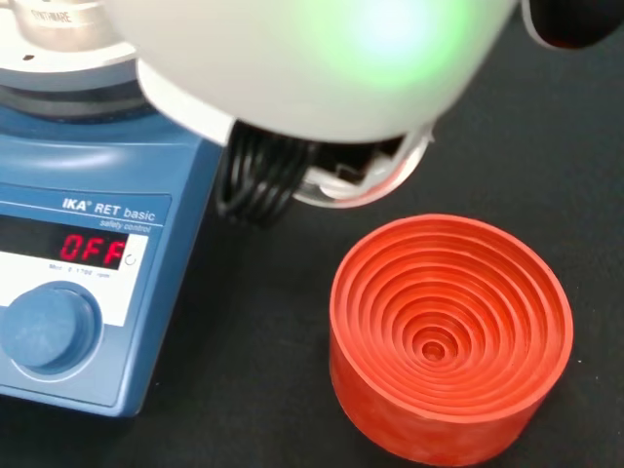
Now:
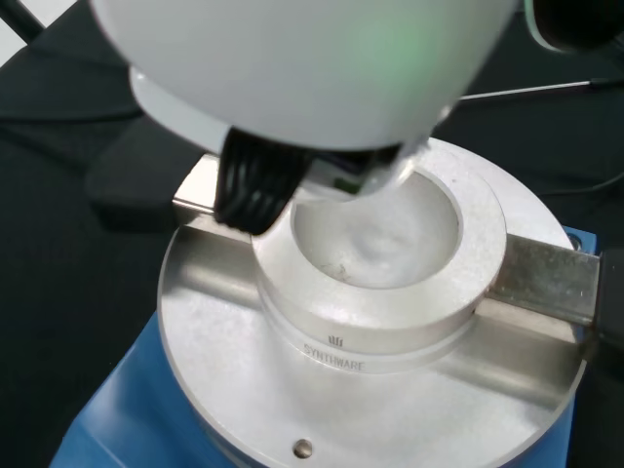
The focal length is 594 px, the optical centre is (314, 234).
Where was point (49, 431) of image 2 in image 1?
out of view
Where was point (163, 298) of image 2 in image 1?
out of view
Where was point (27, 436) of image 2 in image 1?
out of view
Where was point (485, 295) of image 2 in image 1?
out of view
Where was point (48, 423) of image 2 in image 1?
out of view
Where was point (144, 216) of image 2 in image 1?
out of view
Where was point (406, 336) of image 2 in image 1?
out of view
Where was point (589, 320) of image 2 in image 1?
out of view
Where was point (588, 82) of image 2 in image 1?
out of view
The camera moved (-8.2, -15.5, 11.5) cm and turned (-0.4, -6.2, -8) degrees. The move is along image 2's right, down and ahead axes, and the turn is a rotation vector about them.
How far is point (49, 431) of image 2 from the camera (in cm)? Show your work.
In image 1: out of view, so can't triangulate
Depth by eye ≈ 26.5 cm
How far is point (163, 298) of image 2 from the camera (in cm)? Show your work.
In image 1: out of view, so can't triangulate
Depth by eye ≈ 19.4 cm
